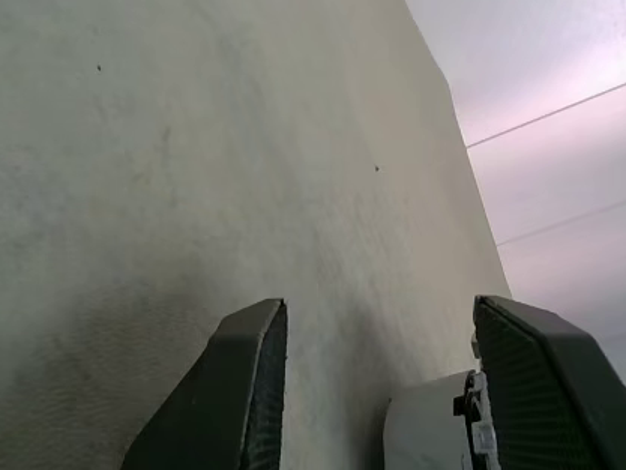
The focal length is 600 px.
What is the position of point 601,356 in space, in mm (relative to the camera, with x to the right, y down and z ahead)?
(37, 15, 73)

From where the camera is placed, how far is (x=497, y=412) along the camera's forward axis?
94 millimetres

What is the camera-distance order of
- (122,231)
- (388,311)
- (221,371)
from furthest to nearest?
(388,311), (122,231), (221,371)

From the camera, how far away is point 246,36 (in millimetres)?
200

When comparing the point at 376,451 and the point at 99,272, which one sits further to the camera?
the point at 376,451

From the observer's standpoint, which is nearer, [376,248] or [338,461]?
[338,461]

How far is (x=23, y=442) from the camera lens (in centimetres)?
7.5

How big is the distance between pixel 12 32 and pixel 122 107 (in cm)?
2.5

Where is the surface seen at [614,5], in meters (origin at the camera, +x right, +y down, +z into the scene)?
(0.407, -0.310, 0.794)

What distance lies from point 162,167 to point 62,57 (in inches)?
1.14

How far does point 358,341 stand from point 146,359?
4.31 inches

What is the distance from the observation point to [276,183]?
0.179m

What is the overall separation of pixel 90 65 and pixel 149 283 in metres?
0.045

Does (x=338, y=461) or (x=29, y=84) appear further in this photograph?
(x=338, y=461)

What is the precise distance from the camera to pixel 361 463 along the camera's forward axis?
168 millimetres

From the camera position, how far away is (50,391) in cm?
8.1

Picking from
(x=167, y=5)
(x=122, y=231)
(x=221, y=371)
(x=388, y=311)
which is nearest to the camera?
(x=221, y=371)

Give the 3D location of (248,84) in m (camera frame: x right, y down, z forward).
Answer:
(-0.020, -0.047, 0.187)

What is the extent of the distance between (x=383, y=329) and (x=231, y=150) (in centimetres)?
10.4

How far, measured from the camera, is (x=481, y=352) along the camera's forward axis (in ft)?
0.344

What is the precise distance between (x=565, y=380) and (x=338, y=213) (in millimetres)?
160

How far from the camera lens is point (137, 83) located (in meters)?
0.129

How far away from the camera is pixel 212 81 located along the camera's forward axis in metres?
0.164
